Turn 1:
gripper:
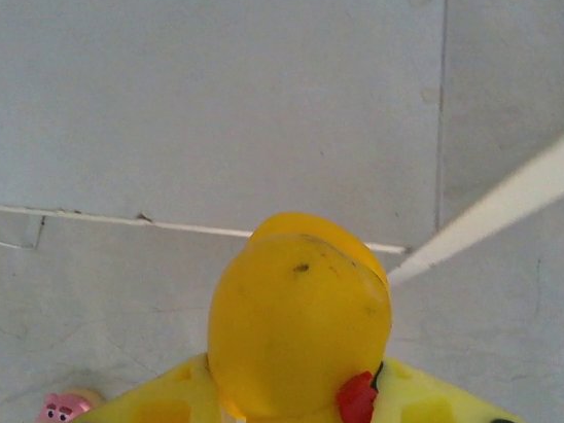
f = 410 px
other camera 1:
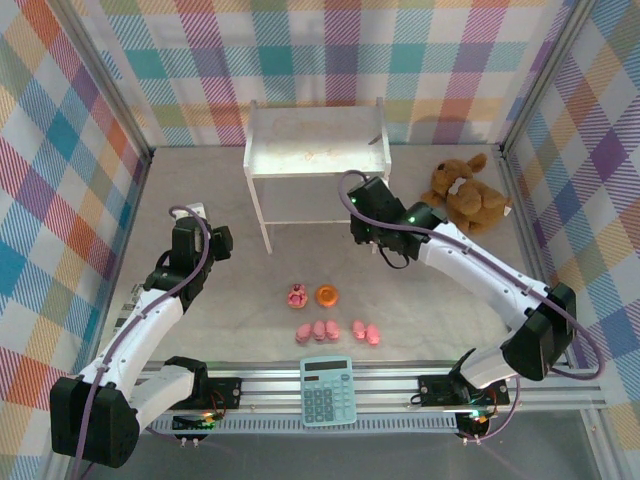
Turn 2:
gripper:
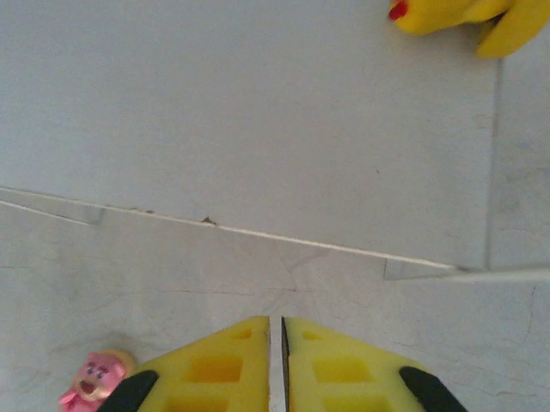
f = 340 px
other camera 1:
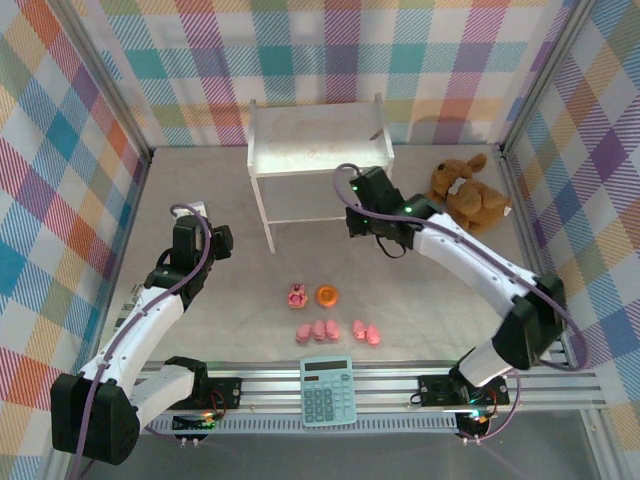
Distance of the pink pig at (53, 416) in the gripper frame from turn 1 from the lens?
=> 10.3 in
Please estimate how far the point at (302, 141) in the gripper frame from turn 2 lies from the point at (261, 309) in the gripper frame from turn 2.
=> 7.4 in
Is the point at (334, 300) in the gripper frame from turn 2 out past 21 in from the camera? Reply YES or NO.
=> NO
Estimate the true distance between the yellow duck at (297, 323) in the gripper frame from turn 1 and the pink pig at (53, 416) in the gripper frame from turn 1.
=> 10.7 in
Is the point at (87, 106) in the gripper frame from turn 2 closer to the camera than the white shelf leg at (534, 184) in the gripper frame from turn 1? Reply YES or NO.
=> NO
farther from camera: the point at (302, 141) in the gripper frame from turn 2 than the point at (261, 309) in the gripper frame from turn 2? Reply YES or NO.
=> NO
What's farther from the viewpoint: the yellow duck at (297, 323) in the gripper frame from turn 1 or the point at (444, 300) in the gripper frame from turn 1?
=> the point at (444, 300) in the gripper frame from turn 1
